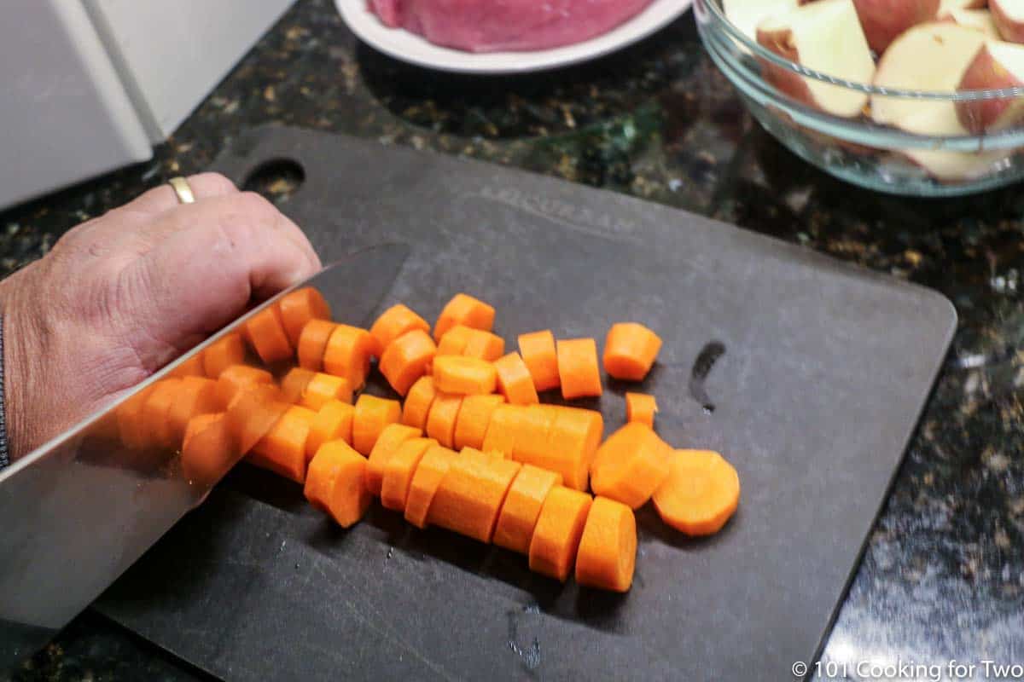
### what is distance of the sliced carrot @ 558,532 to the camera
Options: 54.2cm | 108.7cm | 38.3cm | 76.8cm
38.3cm

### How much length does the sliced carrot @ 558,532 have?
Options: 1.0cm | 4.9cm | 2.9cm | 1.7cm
2.9cm

